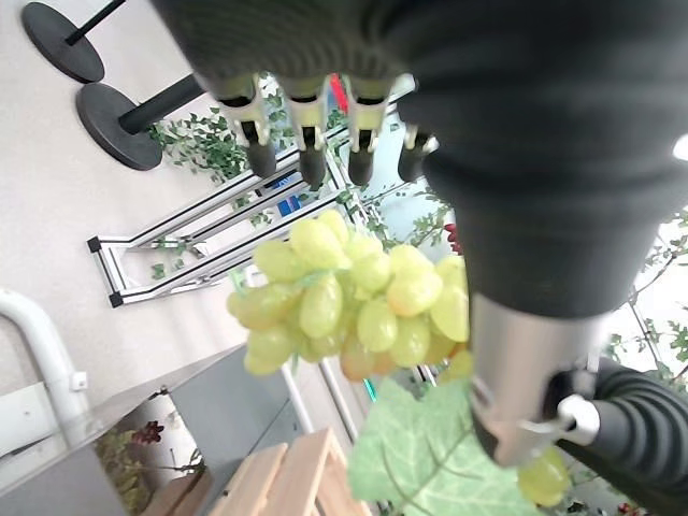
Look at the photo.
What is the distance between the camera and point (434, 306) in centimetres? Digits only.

16.0

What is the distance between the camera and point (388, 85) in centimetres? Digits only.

11.6

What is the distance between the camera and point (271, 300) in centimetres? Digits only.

16.7

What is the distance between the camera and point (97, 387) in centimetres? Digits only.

78.3

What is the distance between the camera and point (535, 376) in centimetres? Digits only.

7.5

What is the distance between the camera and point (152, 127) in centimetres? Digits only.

133.2

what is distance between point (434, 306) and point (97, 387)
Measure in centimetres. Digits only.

91.8

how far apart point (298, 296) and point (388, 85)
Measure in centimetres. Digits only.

9.8

